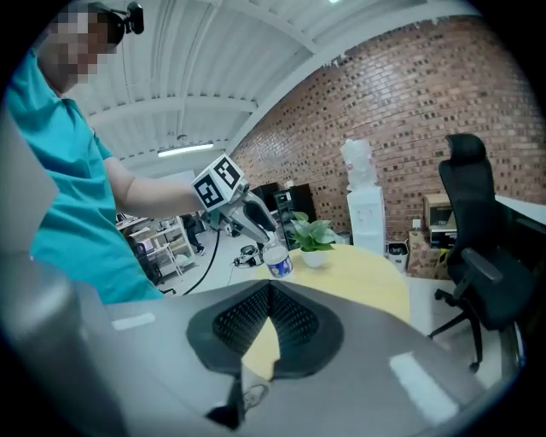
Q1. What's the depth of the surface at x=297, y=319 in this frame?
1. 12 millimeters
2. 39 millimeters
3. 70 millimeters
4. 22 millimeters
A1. 3

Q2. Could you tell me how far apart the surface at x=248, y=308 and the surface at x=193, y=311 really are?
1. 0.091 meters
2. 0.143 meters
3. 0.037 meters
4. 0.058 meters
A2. 3

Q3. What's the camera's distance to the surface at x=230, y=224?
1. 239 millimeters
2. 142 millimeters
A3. 1

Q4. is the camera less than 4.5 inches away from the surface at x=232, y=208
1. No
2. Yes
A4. 1

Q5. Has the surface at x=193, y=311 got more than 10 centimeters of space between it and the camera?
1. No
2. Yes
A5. 1

